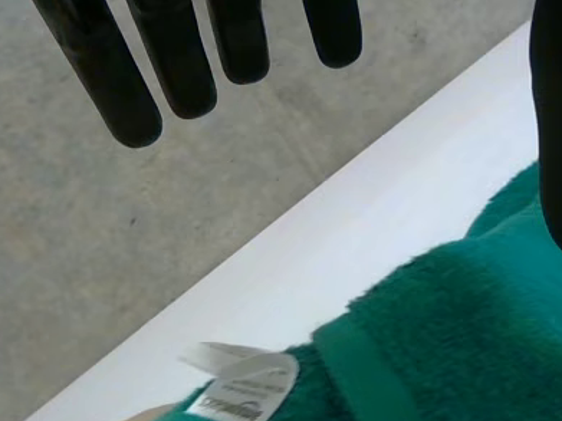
In this image, the depth of the spot at 314,234 is roughly 23 inches.
The spot at 138,187 appears at a camera distance of 25 inches.
From the lens, the spot at 22,352 is about 24 inches away.
The distance between the lens and the spot at 74,283 is 24 inches.
The camera sees the spot at 62,147 at a depth of 24 inches.
The spot at 316,167 is at a depth of 27 inches.
The depth of the spot at 467,144 is 21 inches.
